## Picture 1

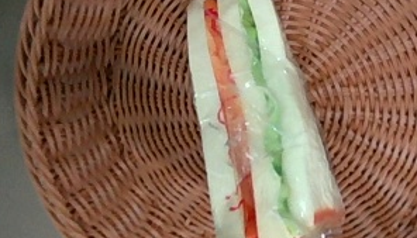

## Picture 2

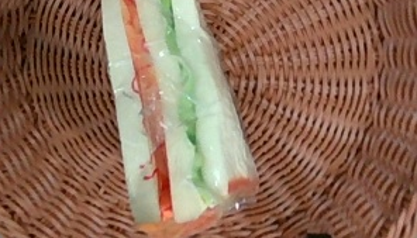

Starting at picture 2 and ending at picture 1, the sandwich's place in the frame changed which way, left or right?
right
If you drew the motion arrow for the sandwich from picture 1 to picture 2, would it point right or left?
left
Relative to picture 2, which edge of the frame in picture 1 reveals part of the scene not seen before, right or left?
left
